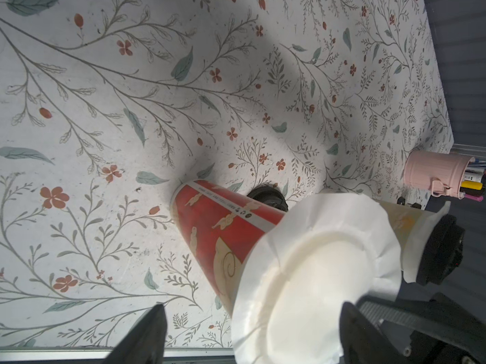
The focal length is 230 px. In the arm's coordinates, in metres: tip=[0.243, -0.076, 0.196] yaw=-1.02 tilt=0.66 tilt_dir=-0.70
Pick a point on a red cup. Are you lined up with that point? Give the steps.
Red cup: pixel (222, 220)
Going straight down, the gripper lands at: (144, 196)
Error right in the image ≈ 0.028 m
Error up in the image ≈ 0.006 m (measured parallel to the ground, though from here the point appears below the landing spot)
Image right, in the arm's axes = (cos(yaw), sin(yaw)) = (cos(-1.02), sin(-1.02)) = (0.523, -0.852)
Image up, in the arm's axes = (-sin(yaw), cos(yaw)) = (0.852, 0.523)
Move = error right * image right + error up * image up = 0.028 * (0.523, -0.852) + 0.006 * (0.852, 0.523) = (0.020, -0.021) m
New position = tip + move = (0.243, -0.076) + (0.020, -0.021) = (0.263, -0.097) m
Distance to move = sqrt(0.020^2 + (-0.021)^2) = 0.029 m
Lined up (within 0.02 m)? 0.029 >= 0.02, so no
